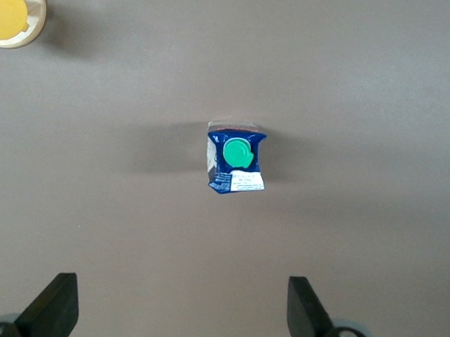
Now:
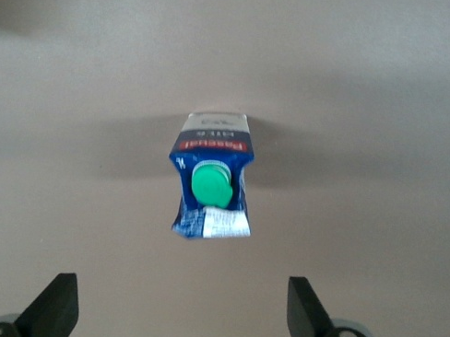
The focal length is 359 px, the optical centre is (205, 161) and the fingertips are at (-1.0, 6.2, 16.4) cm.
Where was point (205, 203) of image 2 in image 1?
[233, 166]
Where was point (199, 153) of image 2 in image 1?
[228, 133]
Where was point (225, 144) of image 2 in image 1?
[245, 129]
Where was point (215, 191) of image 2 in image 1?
[240, 156]
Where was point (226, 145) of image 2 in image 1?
[246, 129]
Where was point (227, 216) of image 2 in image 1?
[248, 177]
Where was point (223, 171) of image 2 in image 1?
[245, 144]
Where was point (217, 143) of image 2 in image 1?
[239, 128]
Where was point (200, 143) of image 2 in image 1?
[228, 127]
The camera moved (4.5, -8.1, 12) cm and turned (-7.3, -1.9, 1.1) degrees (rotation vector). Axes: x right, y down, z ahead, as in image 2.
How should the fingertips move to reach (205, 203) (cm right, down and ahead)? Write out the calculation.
Same point in image 1: (233, 166)
Lens distortion: small
Without the rotation = (233, 166) rotated by (7.3, 1.9, -1.1) degrees = (245, 119)
Disparity in y = 119 - 203 = -84 px
Pixels from centre = 119 - 161 = -42 px
Depth = (focal length * move down - pixels from centre * move ahead) / disparity = (359 * (-8.1) - (-42) * 12) / (-84) = (-2907.9 - (-504)) / (-84) = -2403.9 / (-84) = 28.6 cm
Right of the camera = (x - centre x) * depth / focal length = (205 - 205) * 28.6 / 359 = 0.0 cm
Down from the camera = (y - centre y) * depth / focal length = (203 - 161) * 28.6 / 359 = 3.3 cm
From the fingertips = (right, down, depth) - fingertips = (0.0, 3.3, 28.6) - (-1.0, 6.2, 16.4) = (1.0, -2.9, 12.2) cm
Is that point where the fingertips would close? no
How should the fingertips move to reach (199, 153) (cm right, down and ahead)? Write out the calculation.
Same point in image 1: (228, 133)
Lens distortion: small
Without the rotation = (228, 133) rotated by (7.3, 1.9, -1.1) degrees = (240, 86)
Disparity in y = 86 - 153 = -67 px
Pixels from centre = 86 - 161 = -75 px
Depth = (focal length * move down - pixels from centre * move ahead) / disparity = (359 * (-8.1) - (-75) * 12) / (-67) = (-2907.9 - (-900)) / (-67) = -2007.9 / (-67) = 30.0 cm
Right of the camera = (x - centre x) * depth / focal length = (199 - 205) * 30.0 / 359 = -0.5 cm
Down from the camera = (y - centre y) * depth / focal length = (153 - 161) * 30.0 / 359 = -0.7 cm
From the fingertips = (right, down, depth) - fingertips = (-0.5, -0.7, 30.0) - (-1.0, 6.2, 16.4) = (0.5, -6.9, 13.6) cm
Is that point where the fingertips would close? no
